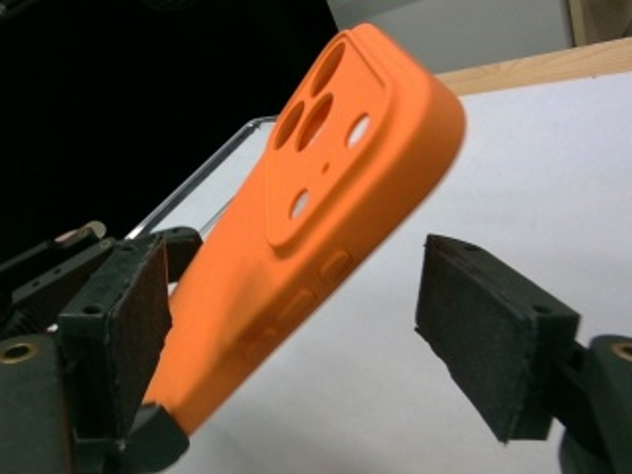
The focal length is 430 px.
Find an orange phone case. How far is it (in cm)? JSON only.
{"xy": [366, 139], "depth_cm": 8.3}
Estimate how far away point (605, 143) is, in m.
0.270
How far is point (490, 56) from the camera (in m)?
1.383
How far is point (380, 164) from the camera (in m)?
0.080
